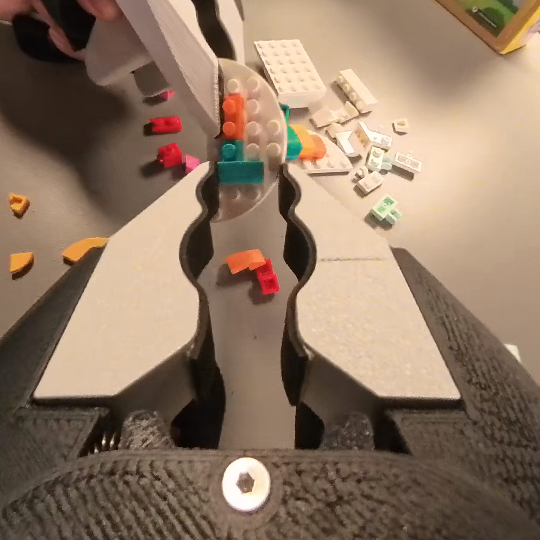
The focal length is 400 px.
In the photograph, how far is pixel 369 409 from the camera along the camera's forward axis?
0.07 meters

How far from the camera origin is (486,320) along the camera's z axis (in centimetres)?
21.0

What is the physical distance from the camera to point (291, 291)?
19.1 centimetres

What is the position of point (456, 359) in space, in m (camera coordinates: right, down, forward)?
(0.032, 0.014, 0.075)

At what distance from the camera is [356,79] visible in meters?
0.25

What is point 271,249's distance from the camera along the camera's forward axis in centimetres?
19.7

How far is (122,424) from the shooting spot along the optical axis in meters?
0.07

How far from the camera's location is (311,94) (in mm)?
232

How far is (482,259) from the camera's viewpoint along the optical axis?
22.5 centimetres

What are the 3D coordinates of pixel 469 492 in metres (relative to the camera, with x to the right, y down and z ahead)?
(0.024, 0.026, 0.056)

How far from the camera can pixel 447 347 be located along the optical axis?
0.08 metres

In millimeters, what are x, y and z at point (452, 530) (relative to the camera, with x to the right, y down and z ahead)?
(21, 28, 53)
